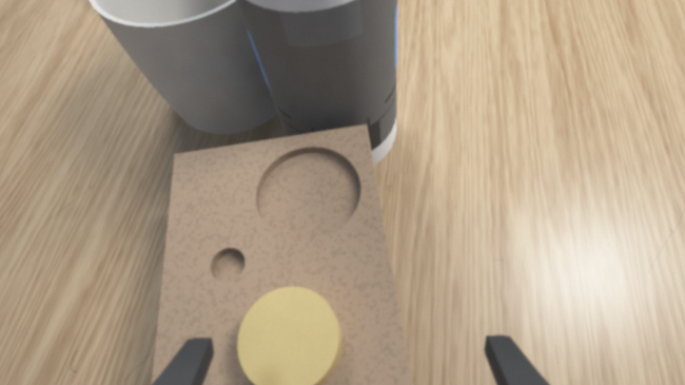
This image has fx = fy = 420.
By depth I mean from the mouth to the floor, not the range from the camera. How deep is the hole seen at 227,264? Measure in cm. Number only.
0.5

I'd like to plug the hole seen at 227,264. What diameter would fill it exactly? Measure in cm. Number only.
1.3

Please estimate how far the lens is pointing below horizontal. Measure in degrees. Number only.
61

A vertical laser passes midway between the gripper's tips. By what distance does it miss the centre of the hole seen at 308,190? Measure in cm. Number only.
6.7

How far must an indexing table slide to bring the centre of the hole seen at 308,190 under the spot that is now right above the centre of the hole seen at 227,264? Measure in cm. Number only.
4.1

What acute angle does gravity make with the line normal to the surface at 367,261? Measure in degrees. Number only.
0

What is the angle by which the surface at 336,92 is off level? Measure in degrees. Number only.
90

